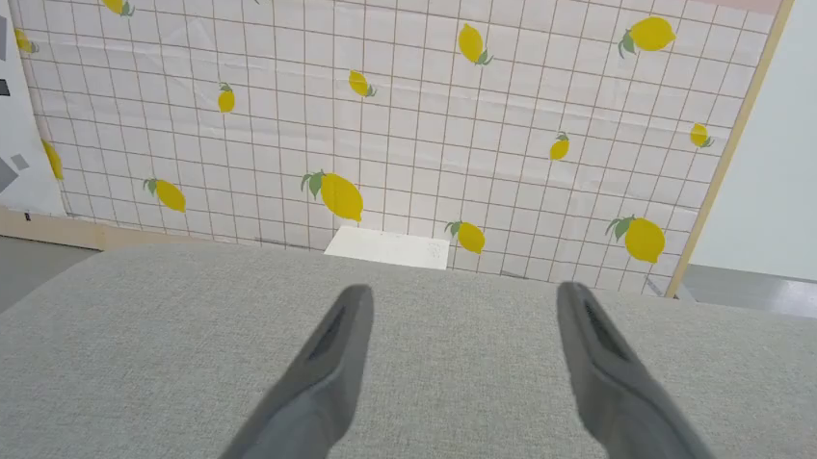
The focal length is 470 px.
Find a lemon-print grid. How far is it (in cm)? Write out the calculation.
Pixel: (540, 208)
Endpoints: (29, 61), (723, 147)
Span in the image = √((723 - 29)² + (147 - 61)²) = 699 px
Physical span ≈ 123.1 cm
Depth = focal length · physical span / span in the image = 470 · 123.1 / 699 = 82.8 cm
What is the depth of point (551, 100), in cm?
79.2
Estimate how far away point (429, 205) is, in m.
0.90
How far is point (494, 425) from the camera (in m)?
0.25
